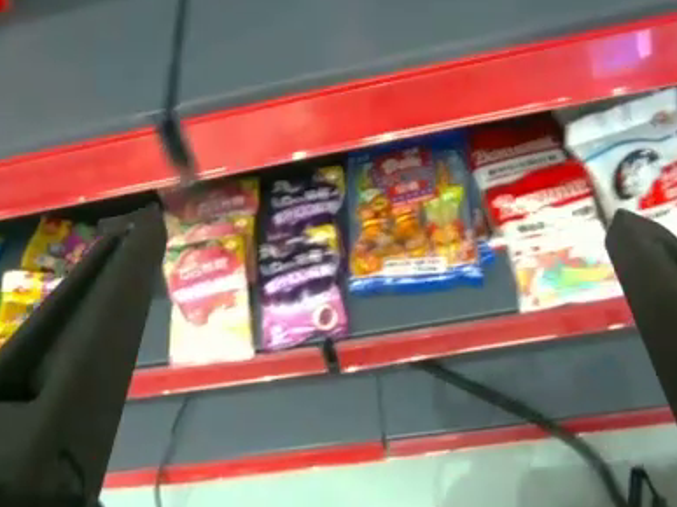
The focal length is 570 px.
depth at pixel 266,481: 42.7 inches.
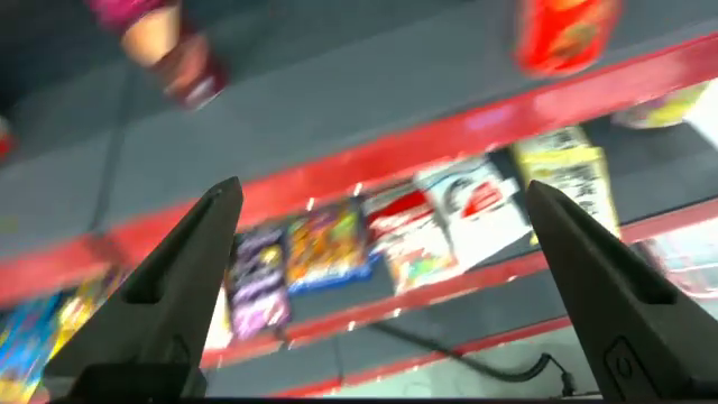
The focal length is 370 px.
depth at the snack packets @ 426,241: 25.7 inches.
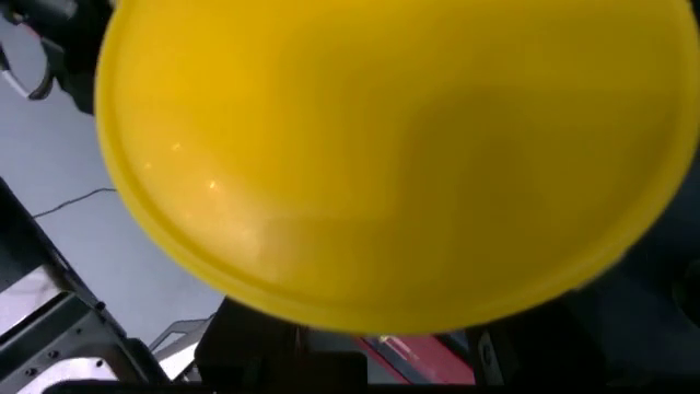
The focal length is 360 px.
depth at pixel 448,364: 10.9 inches.
